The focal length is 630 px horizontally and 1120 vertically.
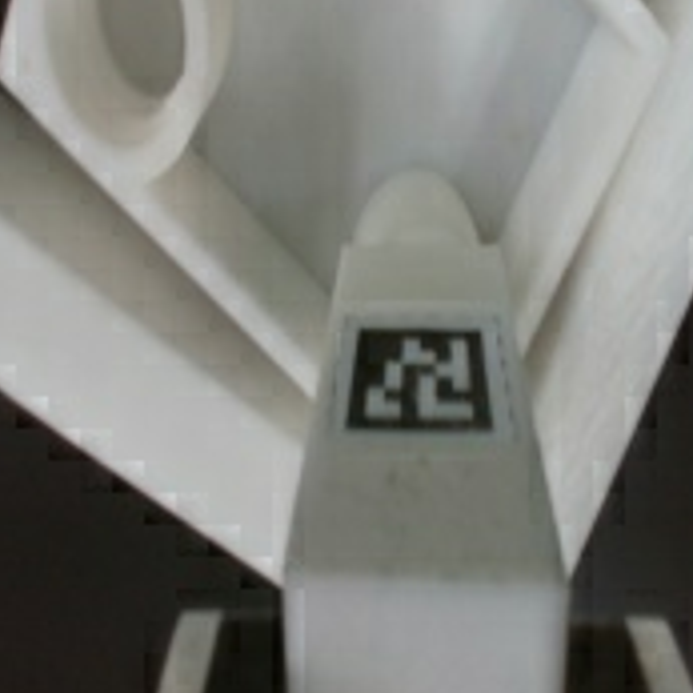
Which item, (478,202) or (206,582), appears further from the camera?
(206,582)

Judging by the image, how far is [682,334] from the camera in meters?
0.157

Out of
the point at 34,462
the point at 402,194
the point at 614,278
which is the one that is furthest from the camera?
the point at 34,462

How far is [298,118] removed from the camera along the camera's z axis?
0.146 metres

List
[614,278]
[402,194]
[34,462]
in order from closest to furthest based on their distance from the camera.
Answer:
[614,278], [402,194], [34,462]

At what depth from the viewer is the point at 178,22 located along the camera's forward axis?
139mm

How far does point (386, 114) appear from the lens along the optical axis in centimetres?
14.5

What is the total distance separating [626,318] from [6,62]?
12.4cm

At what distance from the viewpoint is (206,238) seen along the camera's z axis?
0.442 feet

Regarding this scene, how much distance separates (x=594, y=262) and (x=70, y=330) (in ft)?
0.348

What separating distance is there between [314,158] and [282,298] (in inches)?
0.82

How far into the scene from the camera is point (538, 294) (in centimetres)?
12.7

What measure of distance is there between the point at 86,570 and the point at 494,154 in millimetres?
125

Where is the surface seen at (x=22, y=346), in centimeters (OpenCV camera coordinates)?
(-6.6, 0.0, 13.3)

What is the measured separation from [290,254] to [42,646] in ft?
0.323

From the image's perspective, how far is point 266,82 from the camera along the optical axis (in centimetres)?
14.4

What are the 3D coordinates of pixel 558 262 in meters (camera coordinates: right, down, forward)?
(0.043, -0.009, 0.125)

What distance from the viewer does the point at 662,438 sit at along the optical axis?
0.539ft

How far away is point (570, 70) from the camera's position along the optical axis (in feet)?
0.462

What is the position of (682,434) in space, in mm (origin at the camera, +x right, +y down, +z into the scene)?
(89, 13, 164)

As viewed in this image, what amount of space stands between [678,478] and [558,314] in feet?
0.215

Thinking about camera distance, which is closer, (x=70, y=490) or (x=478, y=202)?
(x=478, y=202)
